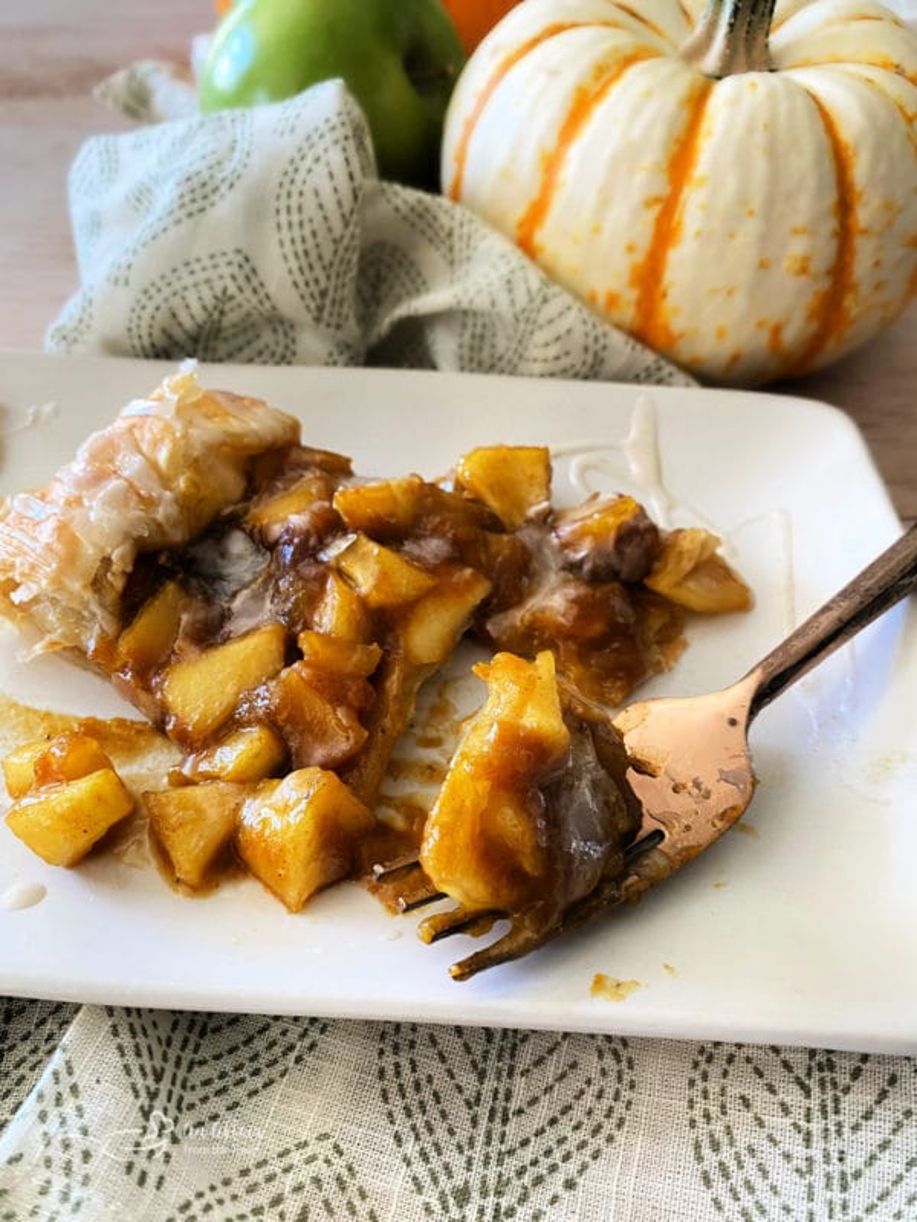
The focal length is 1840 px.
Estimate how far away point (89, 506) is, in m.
0.385
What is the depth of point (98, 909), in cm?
34.7
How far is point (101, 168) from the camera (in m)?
0.494
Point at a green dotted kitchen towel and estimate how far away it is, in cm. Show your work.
Location: (309, 255)
Endpoints: (71, 200), (685, 379)
Size in the image = √((685 − 71)² + (379 − 200)²) = 640 px
Physical size ≈ 16.0 cm
Depth = focal length × physical size ÷ size in the image = 1840 × 16.0 ÷ 640 = 46.0 cm
